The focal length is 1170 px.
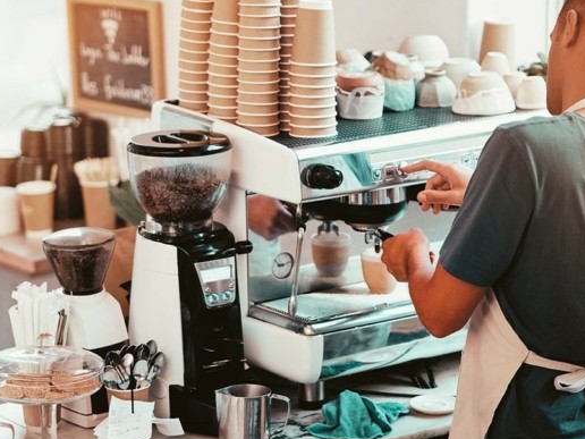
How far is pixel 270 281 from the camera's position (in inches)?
106

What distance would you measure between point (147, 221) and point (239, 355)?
0.36m

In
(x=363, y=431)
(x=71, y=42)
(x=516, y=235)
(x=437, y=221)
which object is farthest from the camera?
(x=71, y=42)

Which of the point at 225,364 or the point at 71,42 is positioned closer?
the point at 225,364

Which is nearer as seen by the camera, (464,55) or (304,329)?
(304,329)

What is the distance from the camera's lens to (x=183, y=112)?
9.15ft

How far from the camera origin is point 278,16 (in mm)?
2639

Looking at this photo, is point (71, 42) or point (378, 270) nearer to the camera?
point (378, 270)

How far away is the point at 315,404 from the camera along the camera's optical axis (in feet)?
8.66

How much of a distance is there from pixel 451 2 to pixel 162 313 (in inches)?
56.8

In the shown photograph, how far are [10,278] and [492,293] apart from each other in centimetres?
283

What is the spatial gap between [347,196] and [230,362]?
0.44 meters

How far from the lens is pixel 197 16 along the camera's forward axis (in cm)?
275

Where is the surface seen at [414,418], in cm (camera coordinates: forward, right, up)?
(258, 27, -44)

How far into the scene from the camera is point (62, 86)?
529 cm

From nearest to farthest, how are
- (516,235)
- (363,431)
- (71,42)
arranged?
(516,235), (363,431), (71,42)

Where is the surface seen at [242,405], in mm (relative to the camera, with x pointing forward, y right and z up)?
(2358, -101, -374)

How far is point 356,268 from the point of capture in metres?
2.83

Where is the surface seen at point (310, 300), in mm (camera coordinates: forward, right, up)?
(2699, 40, -185)

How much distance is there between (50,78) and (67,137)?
87 cm

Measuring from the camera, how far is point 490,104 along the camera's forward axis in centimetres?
287

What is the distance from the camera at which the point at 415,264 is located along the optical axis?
2.15 m

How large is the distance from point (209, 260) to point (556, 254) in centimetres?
85
